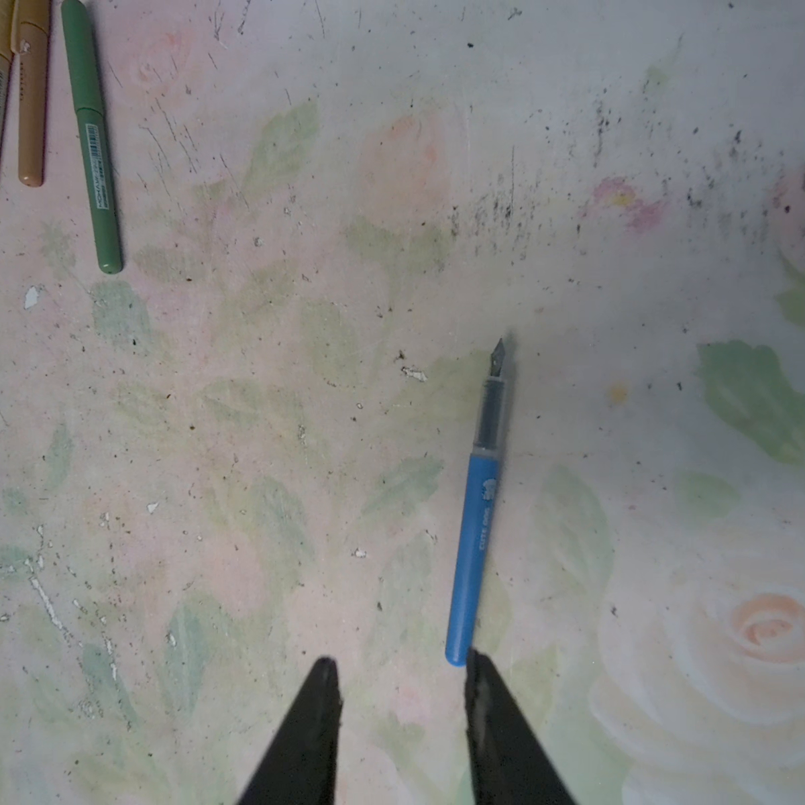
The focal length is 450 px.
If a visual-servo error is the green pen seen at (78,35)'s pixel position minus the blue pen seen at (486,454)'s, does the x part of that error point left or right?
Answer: Left.
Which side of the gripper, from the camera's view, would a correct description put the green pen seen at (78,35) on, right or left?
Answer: Left.
